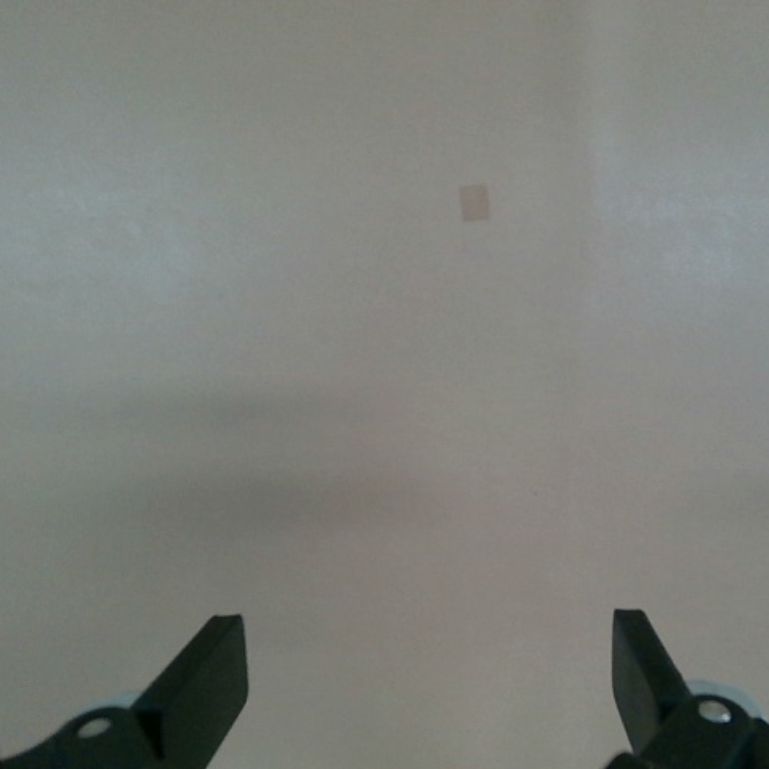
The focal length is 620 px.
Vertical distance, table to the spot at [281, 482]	0 cm
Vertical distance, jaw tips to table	39 cm
